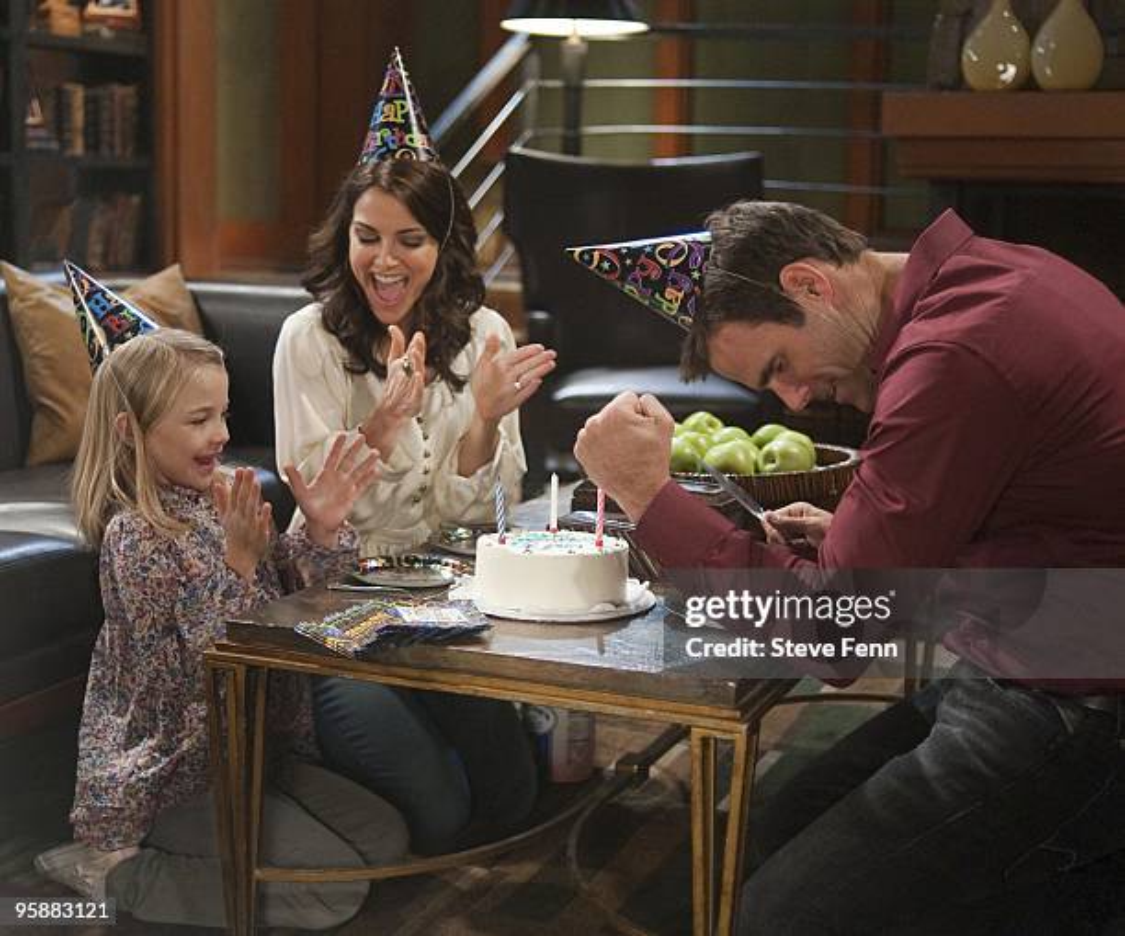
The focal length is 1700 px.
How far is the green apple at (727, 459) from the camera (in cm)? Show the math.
Edges: (704, 455), (758, 460)
True span ≈ 7.2 cm
Span in the image = √((758 - 704)² + (460 - 455)²) = 54 px
Distance from the camera = focal length · true span / span in the image = 1700 · 7.2 / 54 = 226.7 cm
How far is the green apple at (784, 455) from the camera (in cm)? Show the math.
Edges: (758, 458), (816, 455)
True span ≈ 7.9 cm
Span in the image = √((816 - 758)² + (458 - 455)²) = 58 px
Distance from the camera = focal length · true span / span in the image = 1700 · 7.9 / 58 = 231.6 cm
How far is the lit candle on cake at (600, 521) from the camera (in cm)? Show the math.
Edges: (602, 489), (598, 547)
True span ≈ 6.4 cm
Span in the image = √((602 - 598)² + (547 - 489)²) = 58 px
Distance from the camera = focal length · true span / span in the image = 1700 · 6.4 / 58 = 187.6 cm
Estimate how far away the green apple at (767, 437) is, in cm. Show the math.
Edges: (754, 445), (783, 425)
True span ≈ 5.0 cm
Span in the image = √((783 - 754)² + (445 - 425)²) = 35 px
Distance from the camera = focal length · true span / span in the image = 1700 · 5.0 / 35 = 242.9 cm
